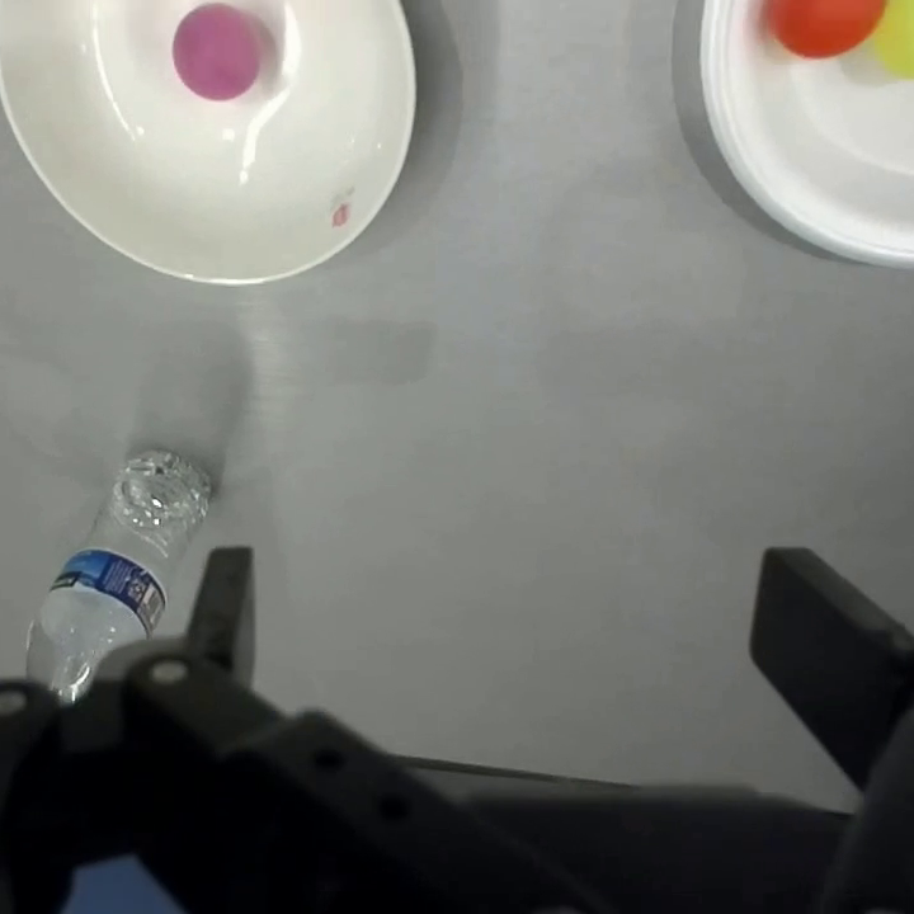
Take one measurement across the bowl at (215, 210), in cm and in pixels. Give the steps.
Actual size ≈ 17.3 cm
Edge pixels: (19, 142), (409, 142)
Apparent size = 409 − 19 = 390 px
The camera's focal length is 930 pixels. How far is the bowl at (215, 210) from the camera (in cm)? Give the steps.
Depth = focal length × actual size ÷ apparent size = 930 × 17.3 ÷ 390 = 41.3 cm
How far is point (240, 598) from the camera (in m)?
0.138
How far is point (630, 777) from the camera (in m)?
0.746
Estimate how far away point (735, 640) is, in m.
0.624
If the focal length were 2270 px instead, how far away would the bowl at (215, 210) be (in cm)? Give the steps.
Depth = focal length × actual size ÷ apparent size = 2270 × 17.3 ÷ 390 = 100.7 cm
